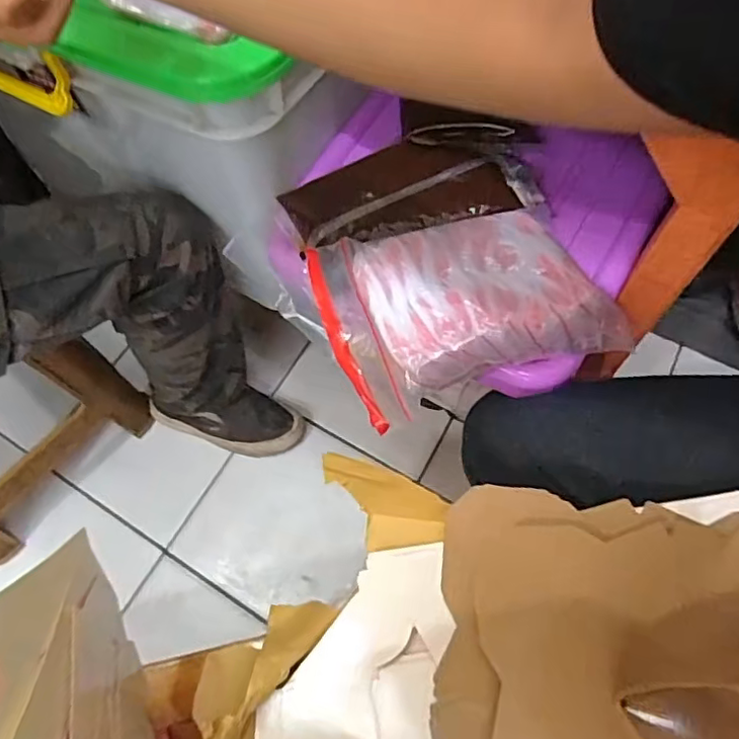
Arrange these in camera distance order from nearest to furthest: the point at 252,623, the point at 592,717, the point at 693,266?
the point at 592,717 → the point at 693,266 → the point at 252,623

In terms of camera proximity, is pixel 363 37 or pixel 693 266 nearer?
pixel 363 37

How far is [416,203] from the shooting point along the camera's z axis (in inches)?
23.10

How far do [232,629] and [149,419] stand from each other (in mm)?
361

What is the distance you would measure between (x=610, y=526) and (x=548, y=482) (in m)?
0.122

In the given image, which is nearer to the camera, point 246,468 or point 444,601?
point 444,601

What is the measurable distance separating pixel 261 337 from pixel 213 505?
0.289 m

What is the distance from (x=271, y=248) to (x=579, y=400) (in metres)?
0.339

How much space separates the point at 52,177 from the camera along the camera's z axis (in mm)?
952

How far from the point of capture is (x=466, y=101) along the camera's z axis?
31.9 cm

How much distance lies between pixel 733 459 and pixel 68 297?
60.6 cm

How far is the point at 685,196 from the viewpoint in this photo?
1.527 feet

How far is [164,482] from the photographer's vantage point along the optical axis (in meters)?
1.004

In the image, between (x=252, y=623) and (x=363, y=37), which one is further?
(x=252, y=623)

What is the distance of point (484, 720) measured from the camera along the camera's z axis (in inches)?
14.06

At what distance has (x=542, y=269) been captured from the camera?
1.714 ft

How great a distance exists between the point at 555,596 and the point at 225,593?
680mm

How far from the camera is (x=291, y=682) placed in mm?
376

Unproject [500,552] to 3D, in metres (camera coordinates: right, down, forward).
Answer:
(0.077, 0.108, 0.376)

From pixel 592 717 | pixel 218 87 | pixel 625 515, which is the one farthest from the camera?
pixel 218 87

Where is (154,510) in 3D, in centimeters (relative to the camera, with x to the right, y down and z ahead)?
(-35.1, 22.7, 98.6)

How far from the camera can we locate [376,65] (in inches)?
12.39

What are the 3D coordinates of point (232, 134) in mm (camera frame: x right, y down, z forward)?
(-127, -217, 530)
